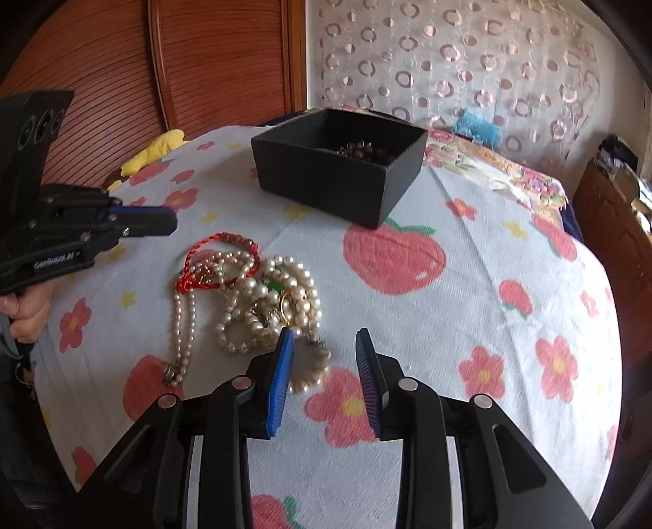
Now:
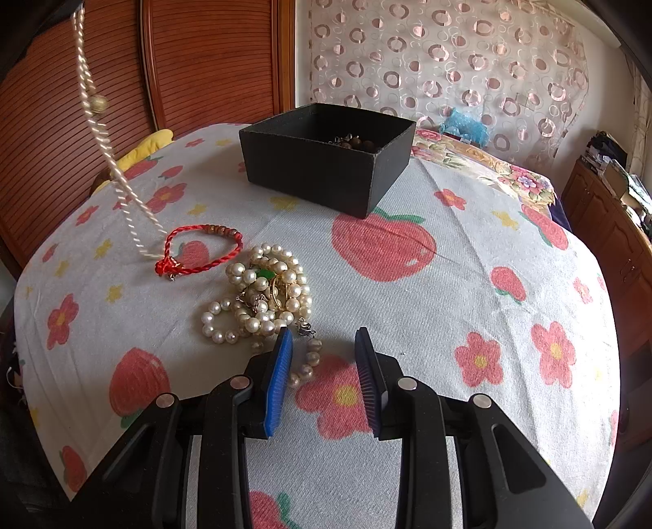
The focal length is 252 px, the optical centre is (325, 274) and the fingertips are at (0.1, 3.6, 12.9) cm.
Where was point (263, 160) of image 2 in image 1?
[275, 168]
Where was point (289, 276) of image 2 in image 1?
[298, 292]
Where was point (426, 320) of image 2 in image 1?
[433, 334]
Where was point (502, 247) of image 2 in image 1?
[511, 259]
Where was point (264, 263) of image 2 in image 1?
[275, 276]
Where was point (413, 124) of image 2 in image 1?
[424, 131]
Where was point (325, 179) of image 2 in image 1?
[337, 189]
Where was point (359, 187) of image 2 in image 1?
[371, 198]
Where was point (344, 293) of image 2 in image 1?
[354, 306]
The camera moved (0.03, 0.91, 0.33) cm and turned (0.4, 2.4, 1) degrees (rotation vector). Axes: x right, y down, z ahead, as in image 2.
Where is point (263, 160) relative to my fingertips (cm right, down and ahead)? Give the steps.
In image 1: (275, 168)
Lens distortion: too large to triangulate
Estimated depth ≈ 19.6 cm
Right of the camera ≈ -5.3 cm
Down from the camera ≈ -9.8 cm
Offset = (right, down, depth) - fingertips = (-5.3, -9.8, 19.6) - (0.1, 3.6, 12.9) = (-5.4, -13.4, 6.7) cm
Between the fingers? no
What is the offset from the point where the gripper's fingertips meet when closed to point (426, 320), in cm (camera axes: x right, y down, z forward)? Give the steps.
In image 1: (433, 334)
Lens distortion: too large to triangulate
Estimated depth ≈ 13.6 cm
Right of the camera ≈ 5.9 cm
Down from the camera ≈ 2.7 cm
Offset = (right, down, depth) - fingertips = (5.9, 2.7, 13.6) - (0.1, 3.6, 12.9) = (5.8, -0.9, 0.7) cm
Between the fingers? no
